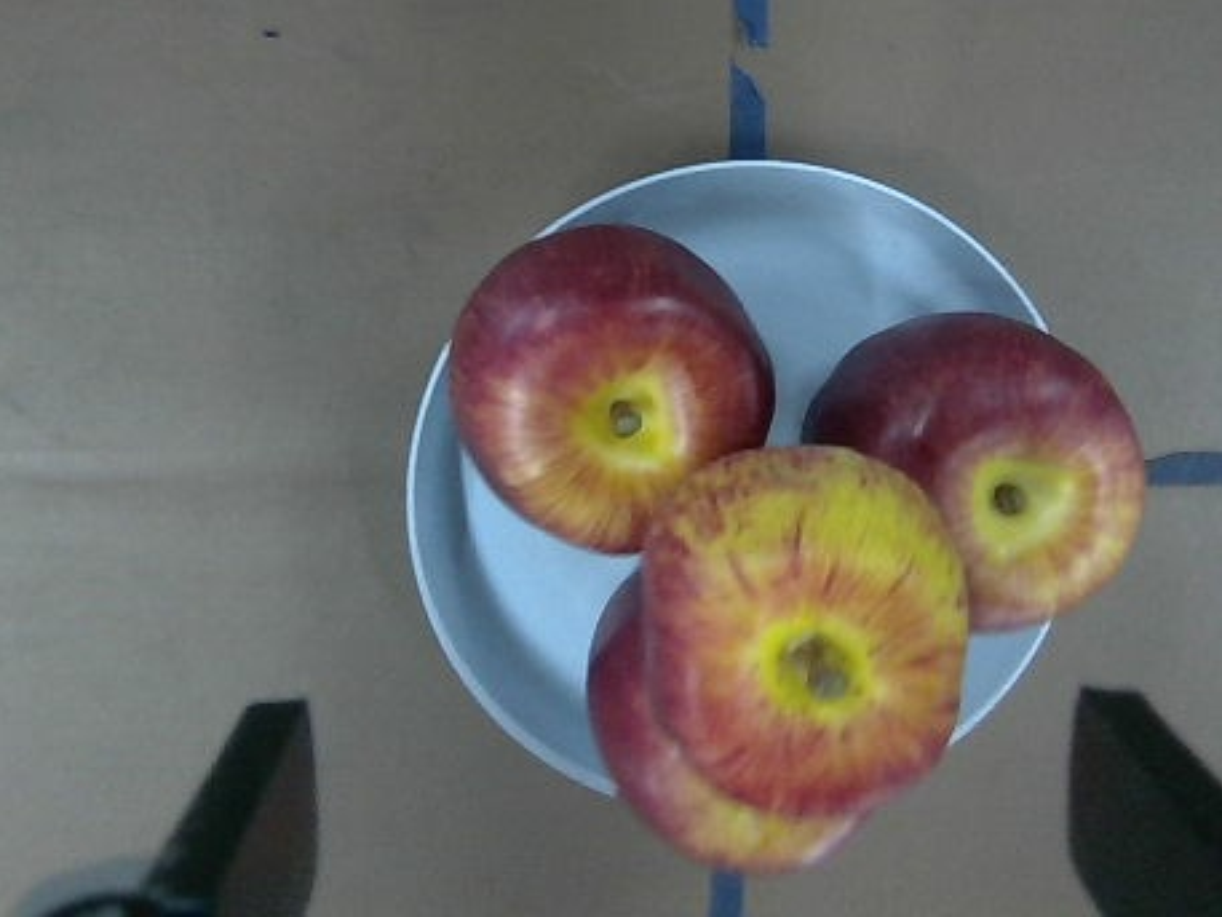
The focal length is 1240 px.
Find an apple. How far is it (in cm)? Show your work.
Position in the image: (1001, 421)
Endpoints: (884, 329), (1108, 578)
Span in pixels = √((1108 − 884)² + (578 − 329)²) = 335 px
True span ≈ 7.5 cm
Depth = focal length × true span / span in pixels = 1240 × 7.5 / 335 = 27.8 cm
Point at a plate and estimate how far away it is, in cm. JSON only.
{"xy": [830, 255], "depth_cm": 33.4}
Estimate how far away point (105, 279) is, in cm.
33.1
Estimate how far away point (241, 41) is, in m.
0.32
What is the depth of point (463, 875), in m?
0.36
